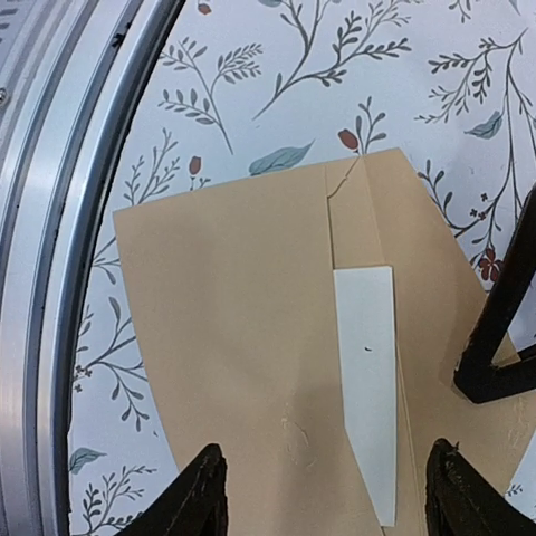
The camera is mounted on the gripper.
Camera distance of the floral cloth at x=264, y=86? Answer: about 6.4 inches
The distance from the gripper fingertips to the envelope at x=228, y=262 is what? Answer: about 3.7 inches
Estimate the left/right move needed to align the gripper with the floral cloth at x=264, y=86. Answer: 1.1 inches to the left
